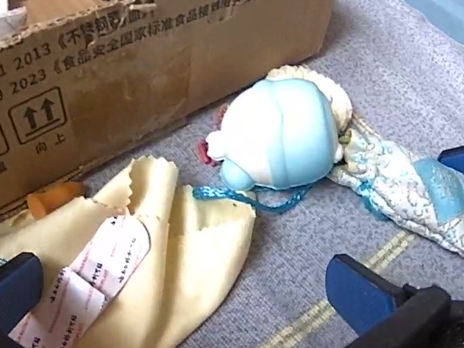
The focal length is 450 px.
Without touching the camera, which way should the cardboard box at [95, 85] be moved sideways so that it's centred horizontally in the frame?
Answer:
right
If the robot picked up the cardboard box at [95, 85], which horizontal direction would it need to carry it to reach the yellow cloth at [166, 264]?
Answer:
right
vertically in the picture, does the cardboard box at [95, 85] go down or up to reach the yellow cloth at [166, 264]?
Answer:
down
The light-blue round toy stays where it is. Does the cardboard box at [95, 85] need to be moved left or right to reach it?
Answer:
right
